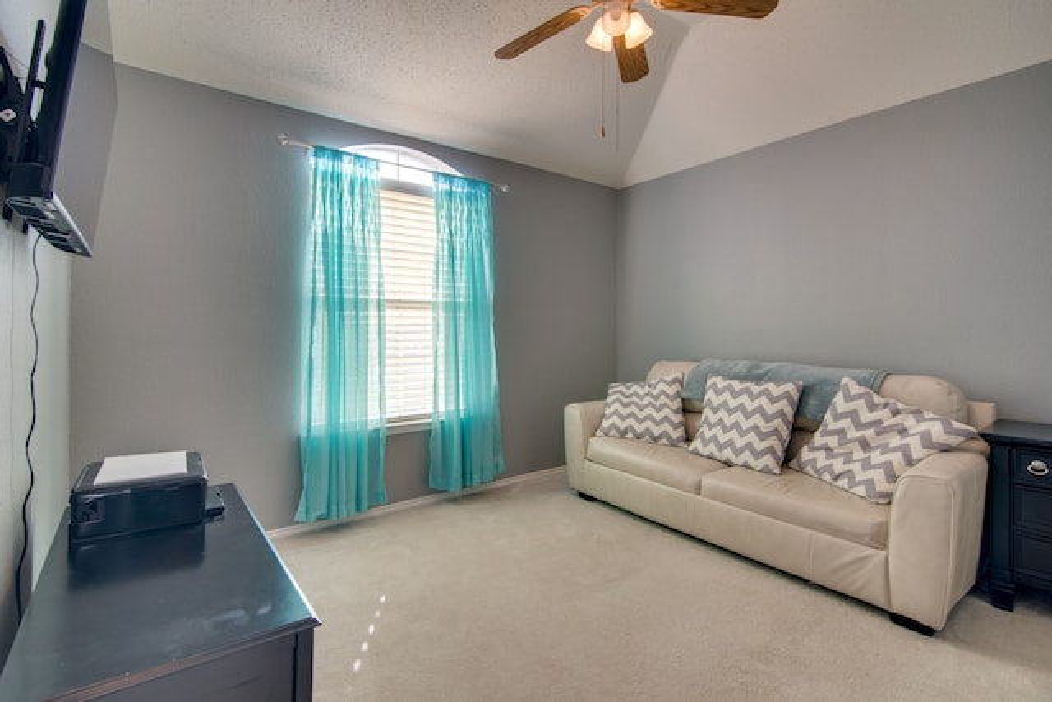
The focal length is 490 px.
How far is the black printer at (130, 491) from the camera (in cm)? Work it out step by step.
Edge pixels: (68, 504), (208, 482)
Actual span ≈ 38.7 cm
Span in the image = √((208 - 68)² + (504 - 482)²) = 142 px
Distance from the camera = focal length × actual span / span in the image = 490 × 38.7 / 142 = 133.5 cm
